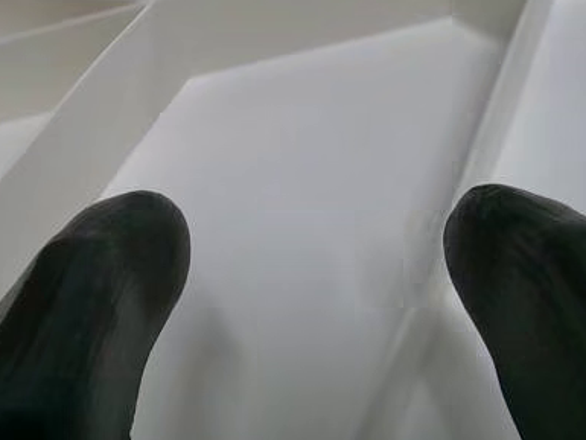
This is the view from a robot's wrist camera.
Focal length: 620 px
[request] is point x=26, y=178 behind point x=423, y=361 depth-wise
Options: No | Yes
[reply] Yes
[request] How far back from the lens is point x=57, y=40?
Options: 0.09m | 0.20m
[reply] 0.20m
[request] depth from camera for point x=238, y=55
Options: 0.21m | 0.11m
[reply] 0.21m
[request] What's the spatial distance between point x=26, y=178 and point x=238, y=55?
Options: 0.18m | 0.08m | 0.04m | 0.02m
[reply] 0.08m
